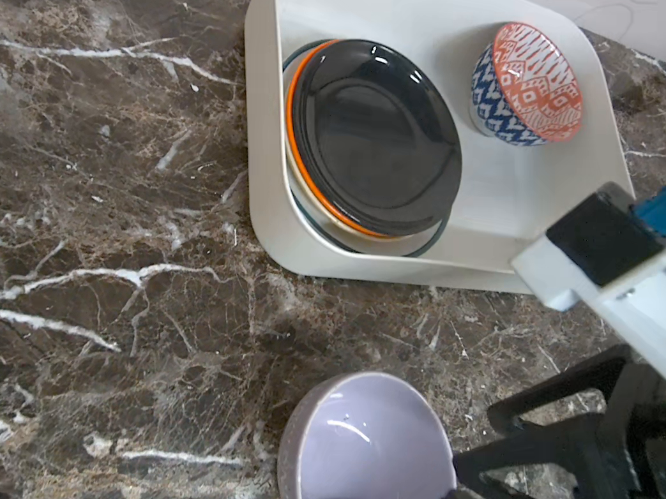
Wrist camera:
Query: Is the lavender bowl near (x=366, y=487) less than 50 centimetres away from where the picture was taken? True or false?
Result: True.
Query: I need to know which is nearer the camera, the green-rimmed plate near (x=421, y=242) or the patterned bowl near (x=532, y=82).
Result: Between the green-rimmed plate near (x=421, y=242) and the patterned bowl near (x=532, y=82), the one closer to the camera is the green-rimmed plate.
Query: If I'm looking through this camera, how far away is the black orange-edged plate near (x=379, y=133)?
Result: The distance between the lens and the black orange-edged plate near (x=379, y=133) is 36.4 centimetres.
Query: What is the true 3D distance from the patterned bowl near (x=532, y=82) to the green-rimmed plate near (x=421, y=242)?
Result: The real-world distance between the patterned bowl near (x=532, y=82) and the green-rimmed plate near (x=421, y=242) is approximately 24.3 centimetres.
